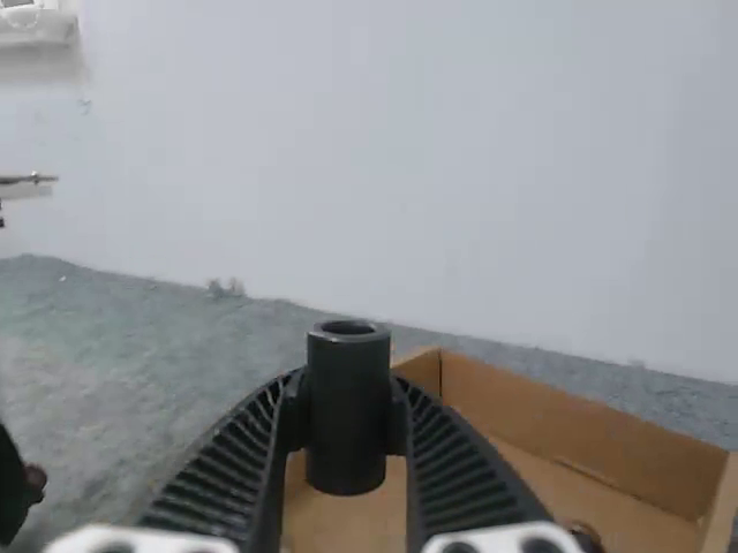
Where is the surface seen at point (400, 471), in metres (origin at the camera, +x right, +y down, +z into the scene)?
(0.010, 0.098, 0.262)

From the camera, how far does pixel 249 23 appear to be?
48.2 centimetres

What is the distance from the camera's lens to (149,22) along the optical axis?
1.728 ft

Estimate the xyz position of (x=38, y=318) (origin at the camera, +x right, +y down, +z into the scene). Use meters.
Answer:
(-0.313, 0.038, 0.478)

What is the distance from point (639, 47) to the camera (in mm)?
358

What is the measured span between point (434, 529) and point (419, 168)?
1.308 ft

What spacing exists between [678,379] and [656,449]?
0.611 feet

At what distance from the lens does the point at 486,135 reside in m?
0.42

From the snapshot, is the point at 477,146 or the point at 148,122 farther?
the point at 148,122

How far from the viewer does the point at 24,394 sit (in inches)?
13.43

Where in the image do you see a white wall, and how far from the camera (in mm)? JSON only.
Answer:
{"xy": [461, 173], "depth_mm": 439}

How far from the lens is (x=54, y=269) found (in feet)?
2.09

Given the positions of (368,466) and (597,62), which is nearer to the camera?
(368,466)

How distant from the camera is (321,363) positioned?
4.58 inches

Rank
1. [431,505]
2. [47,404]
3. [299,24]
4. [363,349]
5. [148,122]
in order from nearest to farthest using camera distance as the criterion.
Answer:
[431,505]
[363,349]
[47,404]
[299,24]
[148,122]

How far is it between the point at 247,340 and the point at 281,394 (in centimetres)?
34.2

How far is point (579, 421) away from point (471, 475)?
196 mm

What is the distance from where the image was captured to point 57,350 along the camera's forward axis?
41.3 centimetres
